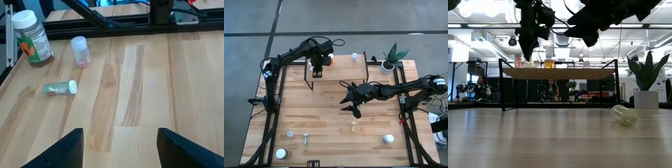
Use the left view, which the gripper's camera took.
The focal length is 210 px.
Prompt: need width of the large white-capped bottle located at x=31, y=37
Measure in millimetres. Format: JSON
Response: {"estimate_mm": 63}

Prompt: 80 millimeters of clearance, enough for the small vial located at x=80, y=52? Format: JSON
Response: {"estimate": true}

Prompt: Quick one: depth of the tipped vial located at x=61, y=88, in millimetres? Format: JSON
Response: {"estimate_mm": 410}

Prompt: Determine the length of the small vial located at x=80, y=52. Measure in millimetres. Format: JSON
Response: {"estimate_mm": 64}

